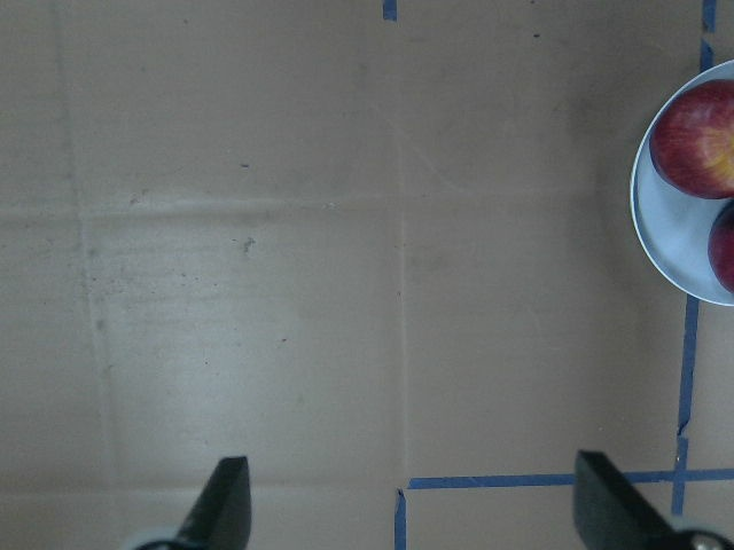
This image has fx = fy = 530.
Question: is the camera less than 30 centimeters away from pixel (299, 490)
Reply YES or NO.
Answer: NO

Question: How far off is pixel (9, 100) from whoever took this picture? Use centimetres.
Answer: 39.5 centimeters

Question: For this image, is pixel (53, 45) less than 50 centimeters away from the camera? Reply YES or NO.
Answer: YES

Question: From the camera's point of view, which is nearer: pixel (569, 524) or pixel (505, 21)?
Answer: Pixel (505, 21)

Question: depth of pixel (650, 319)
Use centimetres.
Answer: 42.3 centimeters

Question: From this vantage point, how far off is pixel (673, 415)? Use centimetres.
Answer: 43.7 centimeters

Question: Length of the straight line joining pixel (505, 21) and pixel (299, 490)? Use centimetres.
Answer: 40.4 centimeters

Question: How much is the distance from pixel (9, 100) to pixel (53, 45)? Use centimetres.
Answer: 5.3 centimeters

